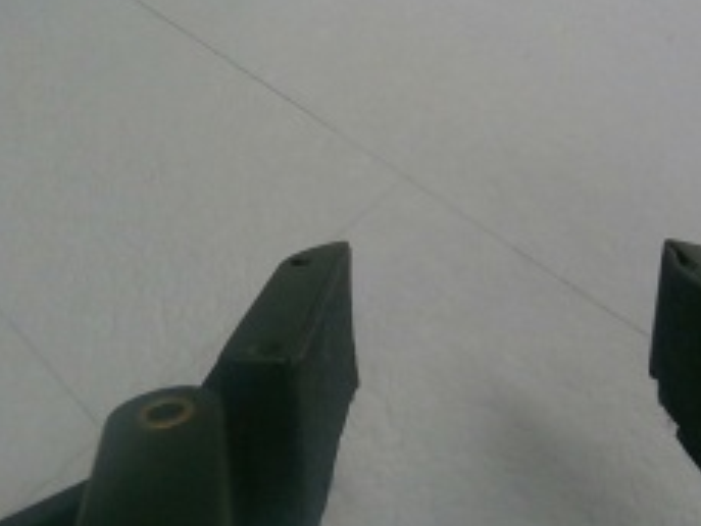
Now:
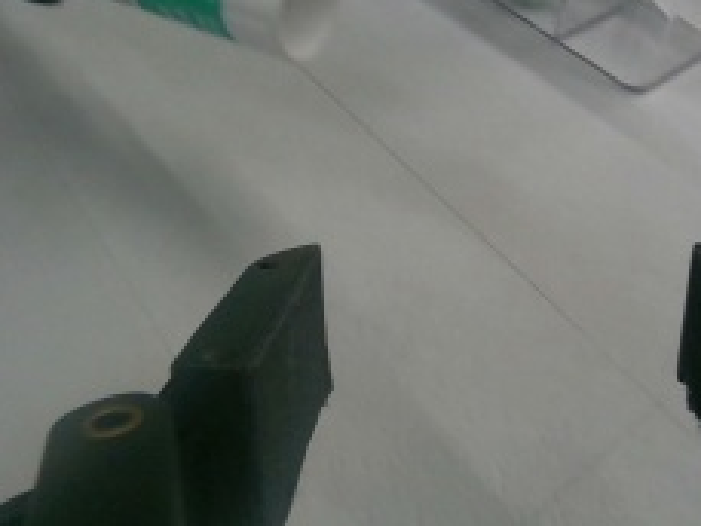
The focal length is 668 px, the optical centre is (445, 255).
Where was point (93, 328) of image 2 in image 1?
out of view
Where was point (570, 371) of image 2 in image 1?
[322, 165]
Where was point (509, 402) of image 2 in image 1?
[260, 200]
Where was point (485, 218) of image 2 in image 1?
[243, 51]
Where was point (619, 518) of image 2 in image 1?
[363, 277]
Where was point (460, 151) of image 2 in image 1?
out of view
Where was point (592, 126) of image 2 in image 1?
out of view
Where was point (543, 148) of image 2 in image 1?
out of view
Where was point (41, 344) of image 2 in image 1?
out of view
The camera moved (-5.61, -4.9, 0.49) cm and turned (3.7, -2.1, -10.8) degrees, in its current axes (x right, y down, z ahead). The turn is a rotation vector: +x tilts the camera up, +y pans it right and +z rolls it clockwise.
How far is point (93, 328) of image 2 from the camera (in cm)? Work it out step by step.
In image 1: out of view, so can't triangulate
Depth ≈ 17.7 cm
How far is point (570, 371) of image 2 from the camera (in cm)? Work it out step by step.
In image 1: (322, 165)
Lens distortion: small
Corrected for the turn = (322, 165) rotated by (-3.7, 2.1, 10.8) degrees = (363, 190)
Parallax in x = 363 - 570 = -207 px
Pixels from centre = 363 - 445 = -82 px
Depth = (focal length * move right - pixels from centre * move ahead) / parallax = (668 * (-5.61) - (-82) * 0.49) / (-207) = (-3747.48 - (-40.18)) / (-207) = -3707.3 / (-207) = 17.9 cm
